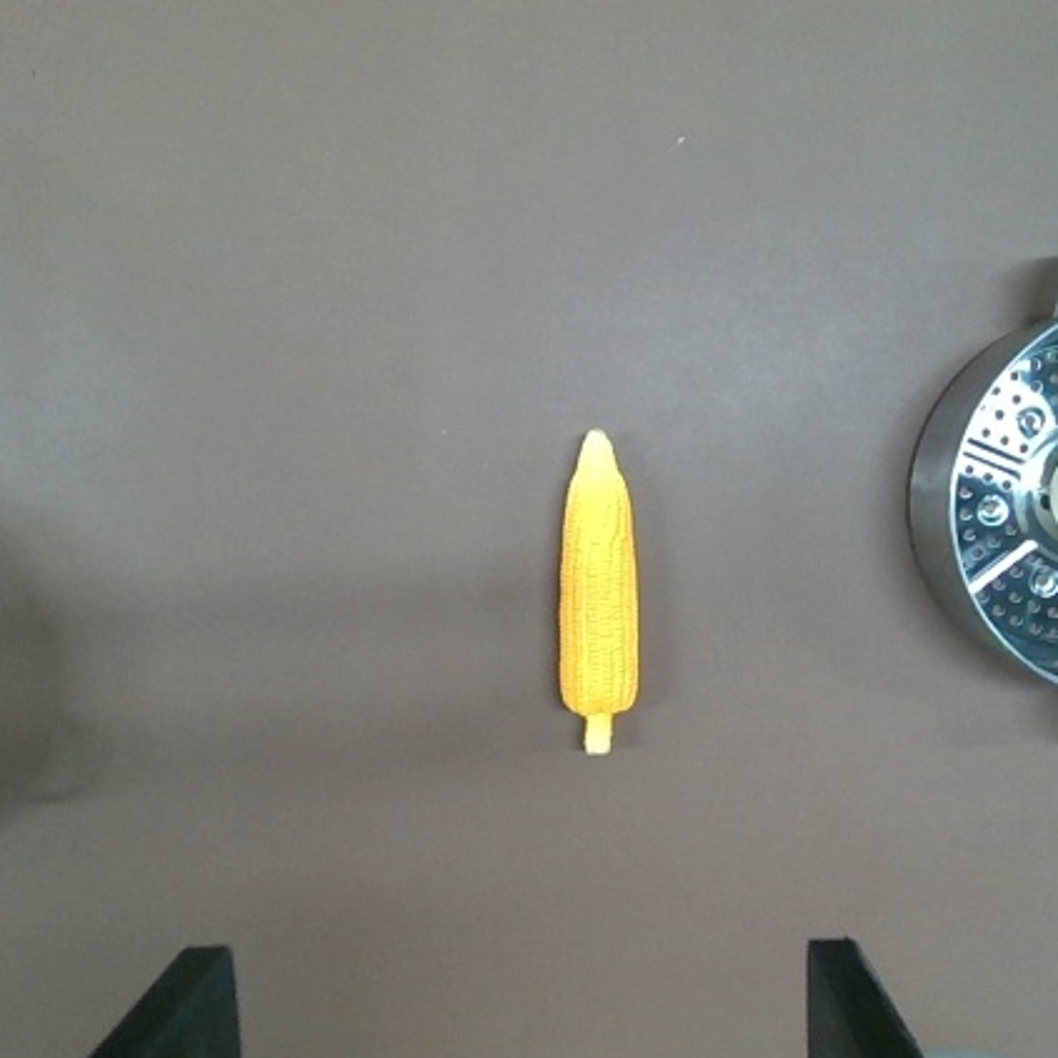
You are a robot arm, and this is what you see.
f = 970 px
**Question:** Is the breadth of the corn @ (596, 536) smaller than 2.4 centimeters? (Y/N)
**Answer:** N

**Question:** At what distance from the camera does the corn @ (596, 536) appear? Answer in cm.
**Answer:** Approximately 59.9 centimeters.

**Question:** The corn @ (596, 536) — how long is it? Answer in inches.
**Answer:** 8.1 inches.

